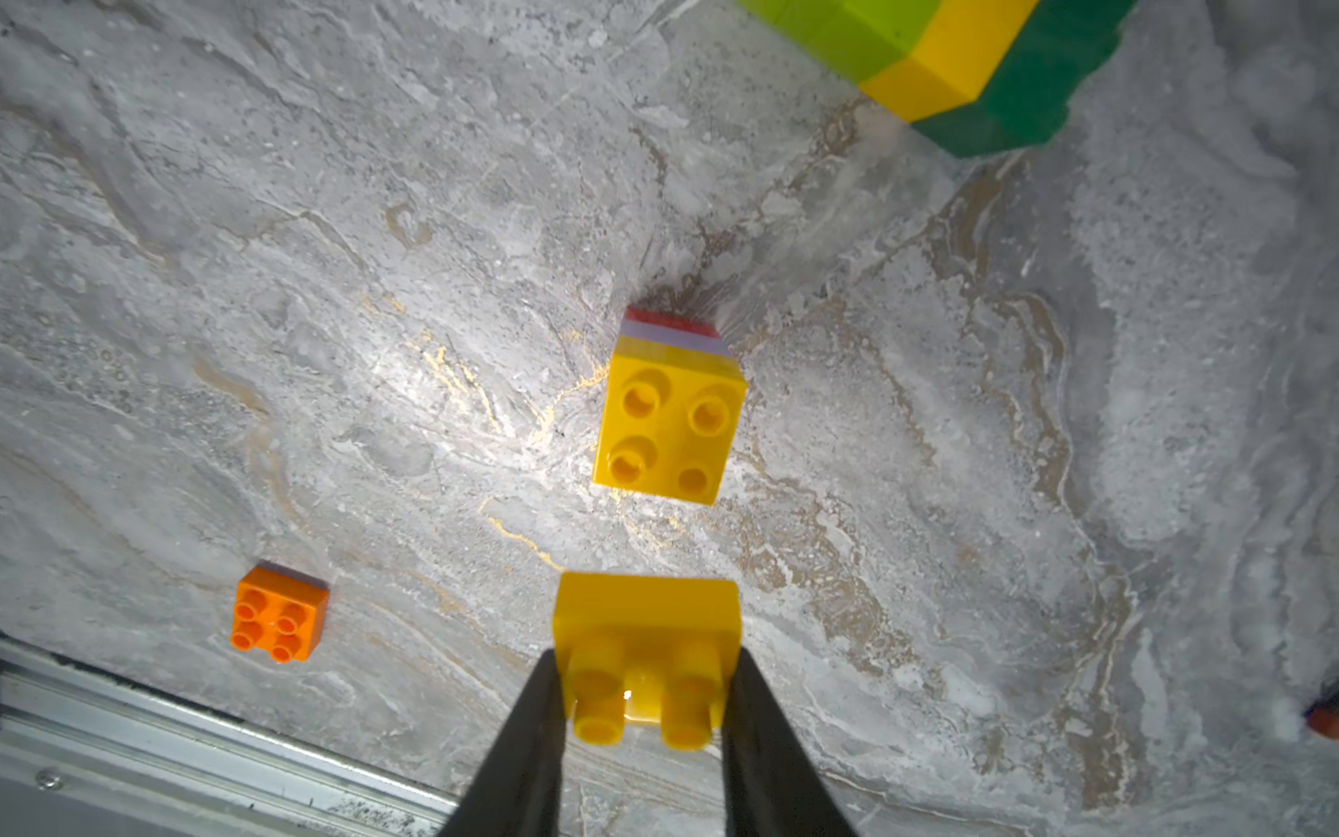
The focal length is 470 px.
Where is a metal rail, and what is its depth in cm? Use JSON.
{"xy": [183, 748], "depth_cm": 23.2}
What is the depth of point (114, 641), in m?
0.211
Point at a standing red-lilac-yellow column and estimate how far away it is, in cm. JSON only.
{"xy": [671, 427], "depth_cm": 10.6}
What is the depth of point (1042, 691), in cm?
22.0
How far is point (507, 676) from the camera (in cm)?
21.7
